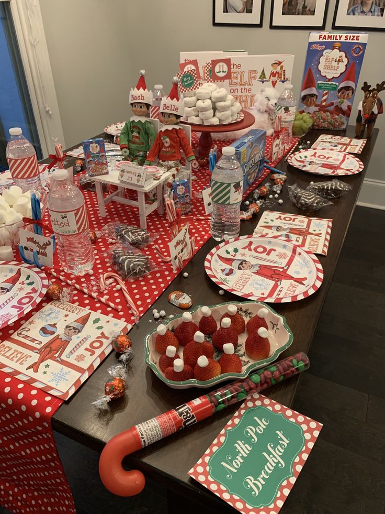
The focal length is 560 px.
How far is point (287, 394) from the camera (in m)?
0.823
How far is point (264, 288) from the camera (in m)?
1.000
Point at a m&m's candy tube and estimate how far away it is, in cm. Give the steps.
Location: (185, 421)
Edge pixels: (100, 473), (301, 352)
Apparent span = √((301 − 100)² + (473 − 352)²) = 235 px
Real span ≈ 32.0 cm
Depth = focal length × real span ÷ apparent span = 560 × 32.0 ÷ 235 = 76.3 cm
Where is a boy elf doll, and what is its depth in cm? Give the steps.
Location: (138, 125)
Edge pixels: (134, 162), (143, 69)
Apparent span = √((143 − 134)² + (162 − 69)²) = 93 px
Real span ≈ 21.5 cm
Depth = focal length × real span ÷ apparent span = 560 × 21.5 ÷ 93 = 129.5 cm
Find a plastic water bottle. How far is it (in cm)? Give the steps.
Location: (70, 224)
Edge pixels: (58, 170), (80, 274)
Apparent span = √((80 − 58)² + (274 − 170)²) = 106 px
Real span ≈ 19.4 cm
Depth = focal length × real span ÷ apparent span = 560 × 19.4 ÷ 106 = 102.5 cm
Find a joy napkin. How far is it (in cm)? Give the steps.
Location: (297, 229)
Edge pixels: (259, 221), (329, 238)
Apparent span = √((329 − 259)² + (238 − 221)²) = 72 px
Real span ≈ 15.3 cm
Depth = focal length × real span ÷ apparent span = 560 × 15.3 ÷ 72 = 119.0 cm
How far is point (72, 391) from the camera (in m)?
0.820
